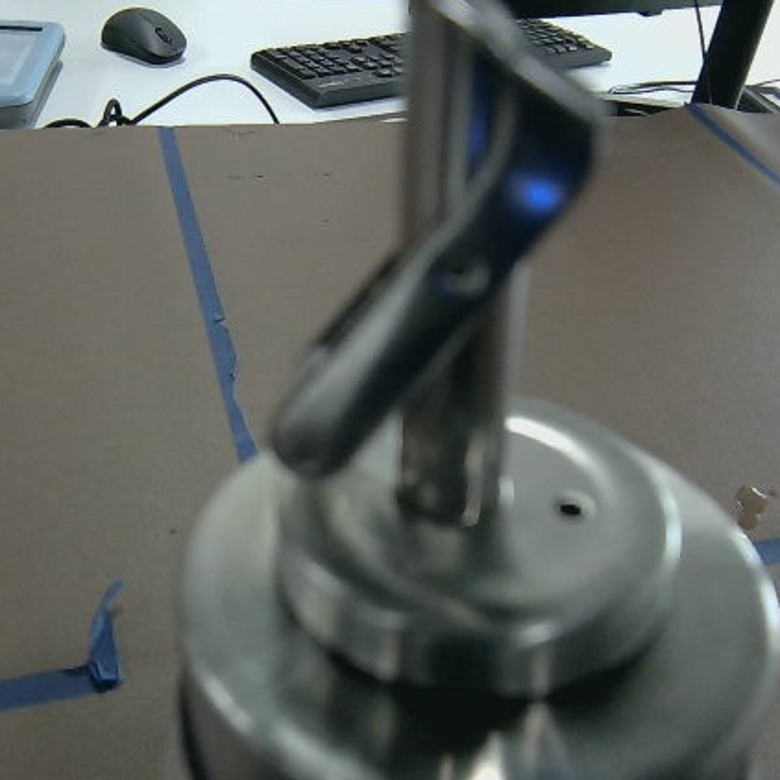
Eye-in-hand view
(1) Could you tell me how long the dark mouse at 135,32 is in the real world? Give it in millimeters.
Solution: 94 millimeters
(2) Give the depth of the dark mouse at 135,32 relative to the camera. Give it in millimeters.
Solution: 942 millimeters
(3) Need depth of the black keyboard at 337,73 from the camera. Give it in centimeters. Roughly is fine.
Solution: 91 centimeters
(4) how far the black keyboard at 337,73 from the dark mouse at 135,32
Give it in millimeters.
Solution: 232 millimeters
